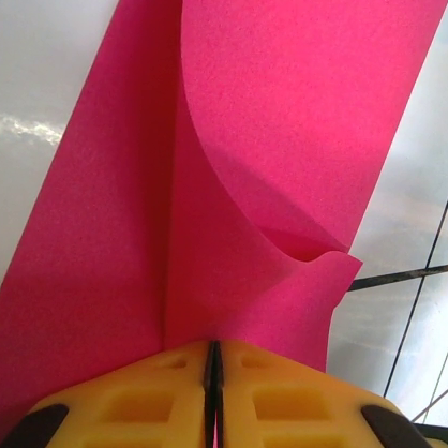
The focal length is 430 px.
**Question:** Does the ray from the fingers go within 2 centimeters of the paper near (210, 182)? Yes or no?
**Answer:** No.

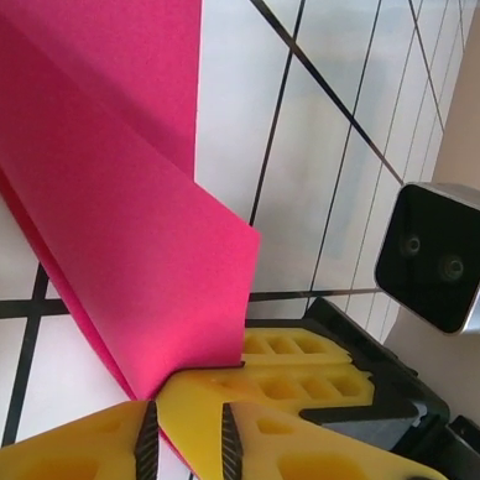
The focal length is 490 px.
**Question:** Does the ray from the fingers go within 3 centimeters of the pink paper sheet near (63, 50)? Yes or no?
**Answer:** No.

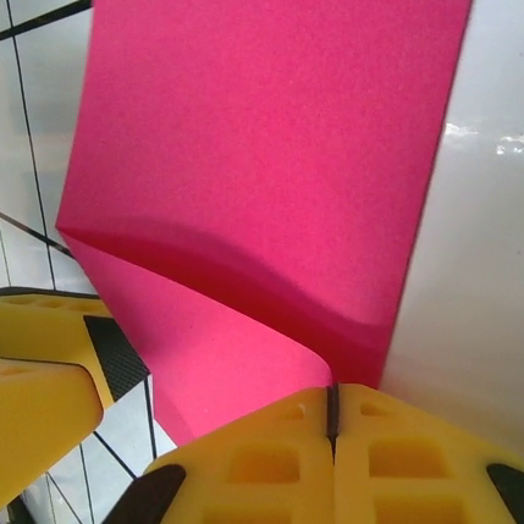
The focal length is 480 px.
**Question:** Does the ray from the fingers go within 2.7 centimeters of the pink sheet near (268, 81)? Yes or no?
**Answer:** No.

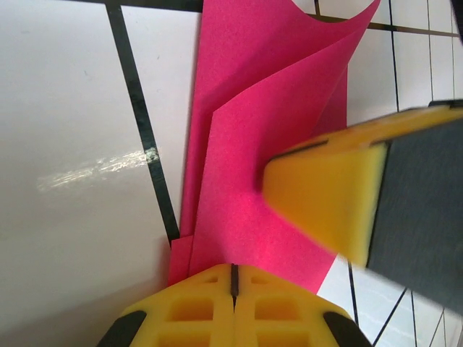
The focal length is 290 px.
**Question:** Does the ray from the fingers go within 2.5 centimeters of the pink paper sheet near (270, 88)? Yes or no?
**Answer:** No.

